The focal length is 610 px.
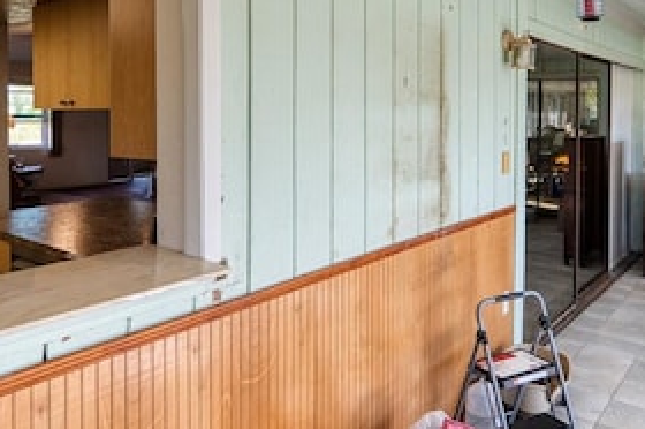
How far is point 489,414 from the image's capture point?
11.3 ft

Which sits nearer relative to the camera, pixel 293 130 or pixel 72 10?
pixel 293 130

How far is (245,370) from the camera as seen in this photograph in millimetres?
1977

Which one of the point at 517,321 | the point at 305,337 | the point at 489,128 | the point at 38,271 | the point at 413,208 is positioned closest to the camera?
the point at 38,271

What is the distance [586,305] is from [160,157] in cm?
459

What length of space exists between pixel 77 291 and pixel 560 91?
230 inches

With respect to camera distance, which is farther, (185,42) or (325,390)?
(325,390)

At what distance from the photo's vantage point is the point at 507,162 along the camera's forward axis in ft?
11.9

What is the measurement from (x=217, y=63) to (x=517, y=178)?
2.61 metres

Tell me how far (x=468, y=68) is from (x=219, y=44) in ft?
5.65

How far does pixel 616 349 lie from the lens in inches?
177

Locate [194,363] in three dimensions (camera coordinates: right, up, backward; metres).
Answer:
(-0.36, -0.40, -1.80)

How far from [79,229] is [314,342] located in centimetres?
134

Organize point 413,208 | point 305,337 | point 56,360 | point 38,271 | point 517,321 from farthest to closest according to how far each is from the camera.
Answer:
point 517,321 > point 413,208 > point 305,337 > point 38,271 > point 56,360

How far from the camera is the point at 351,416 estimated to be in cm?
251

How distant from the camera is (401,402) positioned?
284 centimetres

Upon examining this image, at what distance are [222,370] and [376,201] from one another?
3.02 feet

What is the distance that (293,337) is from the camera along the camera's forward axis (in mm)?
2133

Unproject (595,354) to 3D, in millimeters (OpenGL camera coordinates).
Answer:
(1892, -925, -4395)

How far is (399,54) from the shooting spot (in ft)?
8.11

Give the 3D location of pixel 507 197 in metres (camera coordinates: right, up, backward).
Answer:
(1.13, 0.13, -3.70)

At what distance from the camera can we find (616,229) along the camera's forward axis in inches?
256
